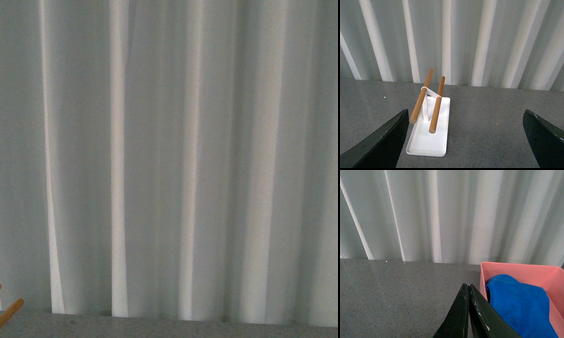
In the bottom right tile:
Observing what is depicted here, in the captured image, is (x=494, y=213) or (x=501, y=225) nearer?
(x=494, y=213)

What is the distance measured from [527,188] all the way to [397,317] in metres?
0.553

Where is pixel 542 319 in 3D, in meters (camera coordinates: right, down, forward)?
(0.205, 0.144, 0.312)

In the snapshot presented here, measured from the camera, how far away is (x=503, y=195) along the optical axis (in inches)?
18.66

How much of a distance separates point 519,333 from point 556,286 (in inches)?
8.88

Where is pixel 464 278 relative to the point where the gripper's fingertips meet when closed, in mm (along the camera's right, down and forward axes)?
(40, 62, 432)

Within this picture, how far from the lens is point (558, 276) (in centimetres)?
42.6

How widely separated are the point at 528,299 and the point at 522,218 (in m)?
0.290

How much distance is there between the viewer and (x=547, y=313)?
0.333m

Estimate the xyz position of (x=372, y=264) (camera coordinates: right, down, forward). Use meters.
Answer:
(-0.348, 0.039, 0.604)

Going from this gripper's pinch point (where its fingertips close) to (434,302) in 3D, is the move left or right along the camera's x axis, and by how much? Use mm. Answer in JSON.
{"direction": "left", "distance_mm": 62}

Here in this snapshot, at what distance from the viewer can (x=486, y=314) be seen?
0.225 feet

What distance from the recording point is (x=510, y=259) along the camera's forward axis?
589 millimetres

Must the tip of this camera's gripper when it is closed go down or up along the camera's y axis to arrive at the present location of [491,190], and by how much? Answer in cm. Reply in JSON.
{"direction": "up", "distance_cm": 23.2}

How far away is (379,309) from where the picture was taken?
408 millimetres

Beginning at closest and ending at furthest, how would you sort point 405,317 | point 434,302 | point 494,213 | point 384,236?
point 405,317, point 434,302, point 494,213, point 384,236

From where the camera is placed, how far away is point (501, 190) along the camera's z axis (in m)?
0.454

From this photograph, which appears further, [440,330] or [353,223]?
[353,223]

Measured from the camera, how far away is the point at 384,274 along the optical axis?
0.551 metres

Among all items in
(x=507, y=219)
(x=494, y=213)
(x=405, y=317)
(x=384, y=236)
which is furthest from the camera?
(x=384, y=236)

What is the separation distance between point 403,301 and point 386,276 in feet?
0.528

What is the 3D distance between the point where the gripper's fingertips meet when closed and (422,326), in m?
0.323

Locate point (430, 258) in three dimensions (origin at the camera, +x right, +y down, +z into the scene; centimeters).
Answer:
(-9.9, 1.2, 65.0)

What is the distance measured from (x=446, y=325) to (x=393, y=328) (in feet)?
1.213

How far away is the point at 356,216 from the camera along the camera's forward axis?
0.508m

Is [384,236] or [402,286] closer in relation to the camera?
[402,286]

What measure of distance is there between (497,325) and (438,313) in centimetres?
36.6
